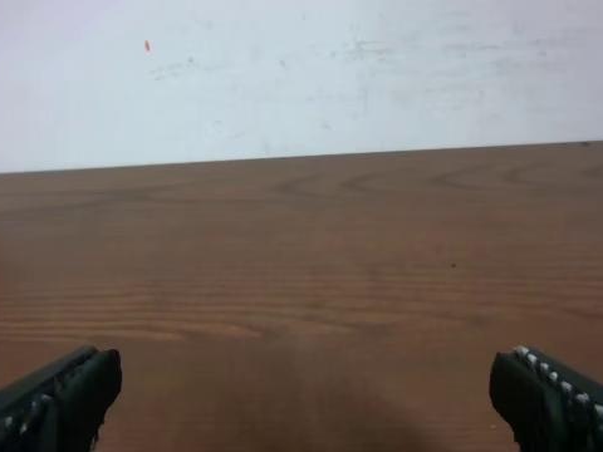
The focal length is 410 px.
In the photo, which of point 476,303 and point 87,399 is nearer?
point 87,399

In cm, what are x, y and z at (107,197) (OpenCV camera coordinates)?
(-25.6, -3.7, 54.1)

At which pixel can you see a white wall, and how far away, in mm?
[305,63], 543 mm

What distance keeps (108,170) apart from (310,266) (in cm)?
39.7

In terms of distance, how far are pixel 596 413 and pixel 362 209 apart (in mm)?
408

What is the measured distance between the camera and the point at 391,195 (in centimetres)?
49.2

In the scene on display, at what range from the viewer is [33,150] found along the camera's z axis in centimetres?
61.0

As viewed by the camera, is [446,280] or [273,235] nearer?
[446,280]

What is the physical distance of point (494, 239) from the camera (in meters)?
0.404

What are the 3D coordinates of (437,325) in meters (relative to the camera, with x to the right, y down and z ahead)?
(0.106, 0.077, 0.314)

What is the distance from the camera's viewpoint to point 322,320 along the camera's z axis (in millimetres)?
328

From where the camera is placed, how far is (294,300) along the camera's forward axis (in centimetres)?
35.0

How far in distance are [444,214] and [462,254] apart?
7.3 cm

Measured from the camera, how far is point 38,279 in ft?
1.314

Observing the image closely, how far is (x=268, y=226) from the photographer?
454 mm

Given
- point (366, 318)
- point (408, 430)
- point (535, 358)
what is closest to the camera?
point (535, 358)

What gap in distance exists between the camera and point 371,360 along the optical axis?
291mm

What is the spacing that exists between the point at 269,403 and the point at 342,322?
0.088 metres
